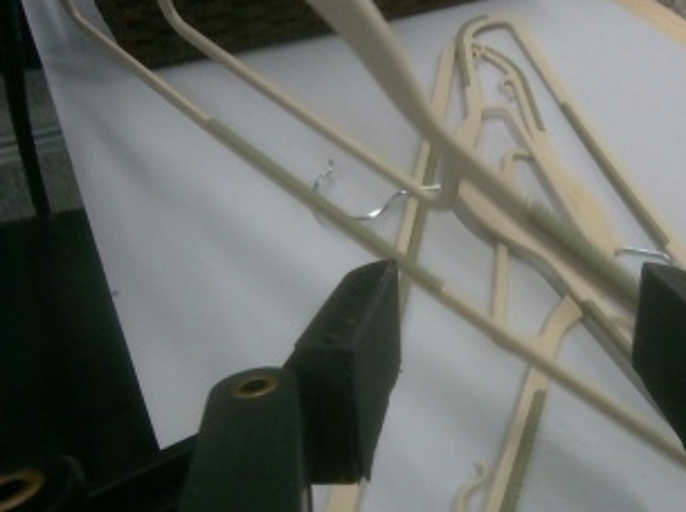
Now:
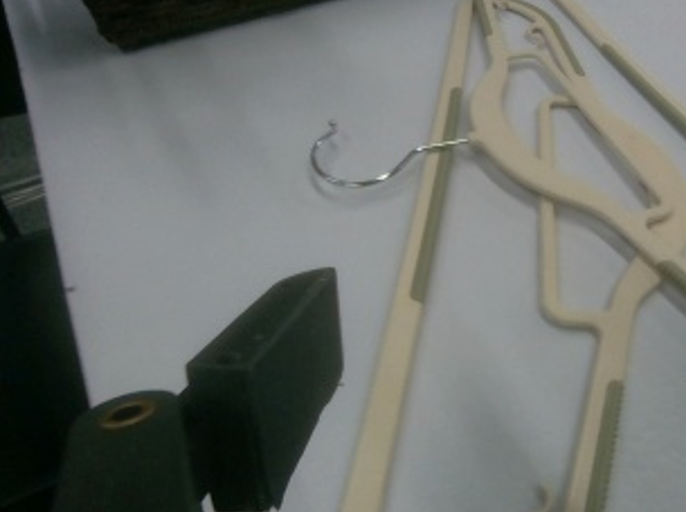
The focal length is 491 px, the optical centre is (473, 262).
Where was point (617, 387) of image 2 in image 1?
[541, 395]
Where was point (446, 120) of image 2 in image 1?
[426, 165]
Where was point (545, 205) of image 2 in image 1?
[501, 247]
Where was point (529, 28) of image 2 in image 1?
[502, 79]
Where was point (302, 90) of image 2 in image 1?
[304, 125]
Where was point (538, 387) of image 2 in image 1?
[483, 392]
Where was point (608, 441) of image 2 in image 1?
[530, 433]
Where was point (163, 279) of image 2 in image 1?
[191, 289]
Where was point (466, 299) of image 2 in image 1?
[434, 321]
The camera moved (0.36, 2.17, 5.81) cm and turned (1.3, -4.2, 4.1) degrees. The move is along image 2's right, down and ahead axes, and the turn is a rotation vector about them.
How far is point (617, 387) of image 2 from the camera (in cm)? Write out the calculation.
Match in image 1: (541, 395)
Lens distortion: small
Without the rotation = (541, 395) rotated by (-1.3, 4.2, -4.1) degrees = (589, 402)
Disparity in x = 589 − 617 = -28 px
Pixels from centre = 589 − 473 = 116 px
Depth = (focal length × move right − pixels from centre × move ahead) / disparity = (491 × 0.36 − 116 × 5.81) / (-28) = (176.76 − 673.96) / (-28) = -497.2 / (-28) = 17.8 cm
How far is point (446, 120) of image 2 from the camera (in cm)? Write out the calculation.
Match in image 1: (426, 165)
Lens distortion: small
Without the rotation = (426, 165) rotated by (-1.3, 4.2, -4.1) degrees = (456, 179)
Disparity in y = 179 − 120 = 59 px
Pixels from centre = 179 − 262 = -83 px
Depth = (focal length × move down − pixels from centre × move ahead) / disparity = (491 × 2.17 − (-83) × 5.81) / 59 = (1065.47 − (-482.23)) / 59 = 1547.7 / 59 = 26.2 cm
